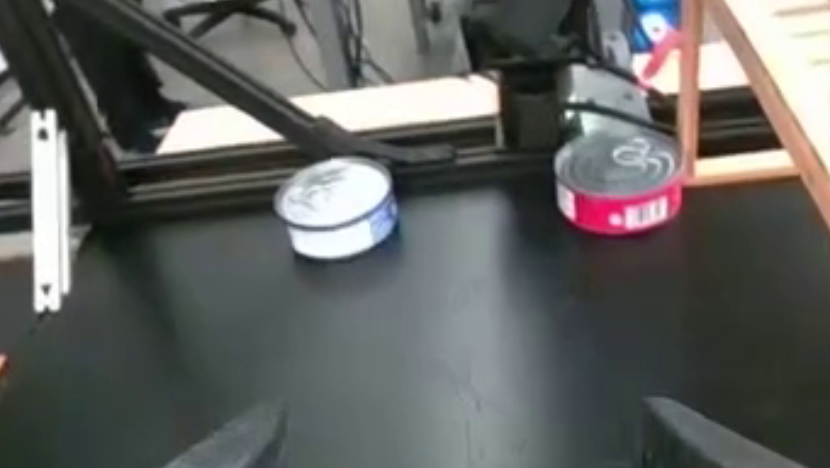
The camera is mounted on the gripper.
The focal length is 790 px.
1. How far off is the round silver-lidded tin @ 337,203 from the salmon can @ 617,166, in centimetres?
19.9 cm
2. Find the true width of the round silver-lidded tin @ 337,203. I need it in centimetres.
7.8 cm
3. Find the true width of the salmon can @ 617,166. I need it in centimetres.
8.3 cm
